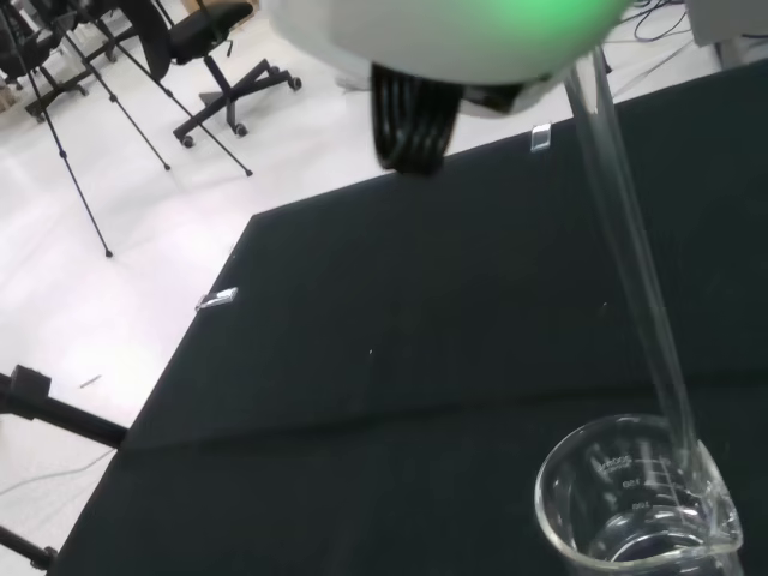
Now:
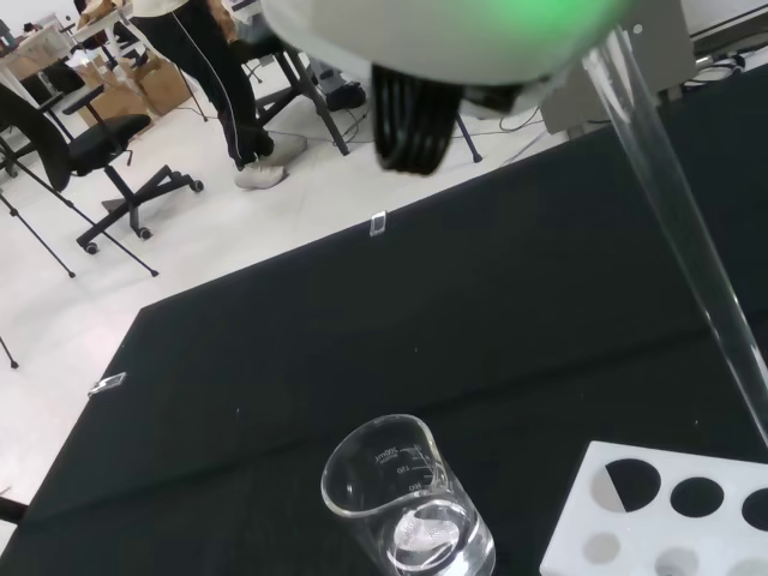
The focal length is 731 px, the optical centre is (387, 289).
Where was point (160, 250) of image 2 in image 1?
[255, 148]
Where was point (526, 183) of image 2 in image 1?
[748, 98]
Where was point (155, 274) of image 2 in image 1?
[249, 173]
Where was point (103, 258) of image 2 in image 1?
[199, 153]
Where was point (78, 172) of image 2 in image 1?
[178, 60]
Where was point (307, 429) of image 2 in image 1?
[460, 388]
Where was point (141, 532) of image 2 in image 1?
[257, 485]
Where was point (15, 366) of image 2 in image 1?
[109, 255]
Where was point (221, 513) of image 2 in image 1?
[354, 478]
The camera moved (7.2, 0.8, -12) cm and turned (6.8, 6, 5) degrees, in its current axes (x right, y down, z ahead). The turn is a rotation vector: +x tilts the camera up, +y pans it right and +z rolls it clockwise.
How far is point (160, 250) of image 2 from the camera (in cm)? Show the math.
Match in image 1: (255, 148)
Lens distortion: small
With the camera's turn undone = (255, 148) rotated by (-6.8, -6, -5) degrees = (168, 249)
Parallax in x = 168 - 160 = 8 px, too small to triangulate
Depth by eye ≈ 325.3 cm
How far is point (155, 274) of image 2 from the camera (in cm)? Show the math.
Match in image 1: (249, 173)
Lens distortion: small
With the camera's turn undone = (249, 173) rotated by (-6.8, -6, -5) degrees = (164, 275)
Parallax in x = 164 - 155 = 9 px, too small to triangulate
Depth by eye ≈ 305.6 cm
